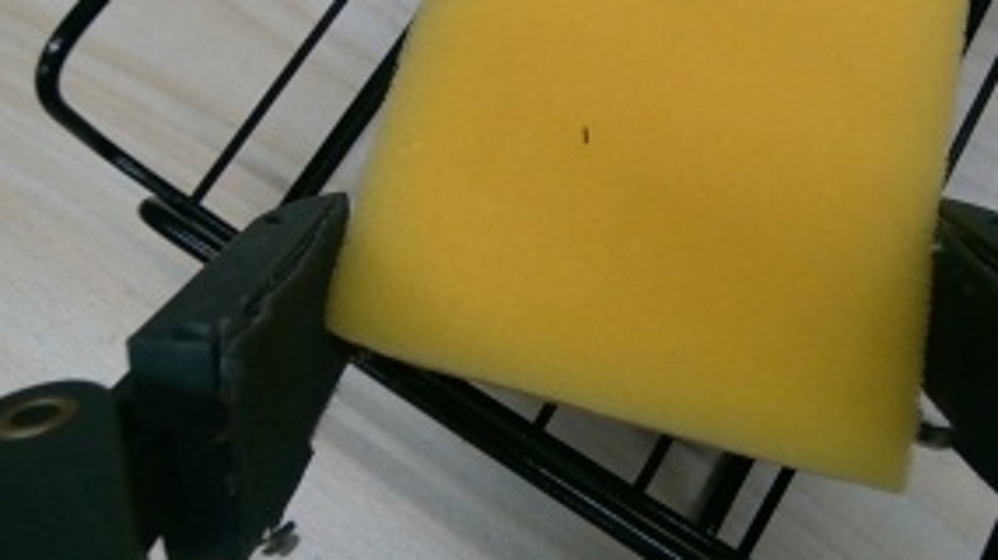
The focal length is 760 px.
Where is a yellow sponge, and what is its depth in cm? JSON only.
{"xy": [635, 243], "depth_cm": 8.9}
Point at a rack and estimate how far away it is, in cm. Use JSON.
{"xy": [677, 537], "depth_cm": 10.4}
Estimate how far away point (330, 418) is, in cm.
15.1
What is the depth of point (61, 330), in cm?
15.9
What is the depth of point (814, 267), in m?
0.088
